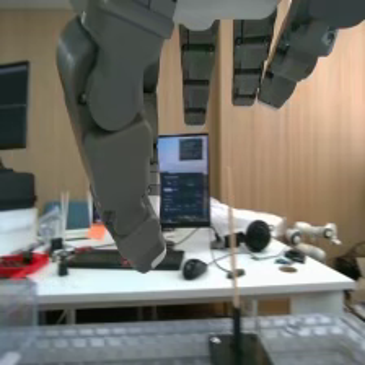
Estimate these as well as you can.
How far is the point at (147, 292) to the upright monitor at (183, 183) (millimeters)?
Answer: ~453 millimeters.
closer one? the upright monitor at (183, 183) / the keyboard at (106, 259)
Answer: The keyboard.
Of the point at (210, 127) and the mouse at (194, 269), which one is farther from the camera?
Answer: The point at (210, 127).
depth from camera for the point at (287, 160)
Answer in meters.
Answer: ~2.571 meters.
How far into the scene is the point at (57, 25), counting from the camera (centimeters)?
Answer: ~274.7 centimeters.
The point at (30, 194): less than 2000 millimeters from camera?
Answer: Yes.
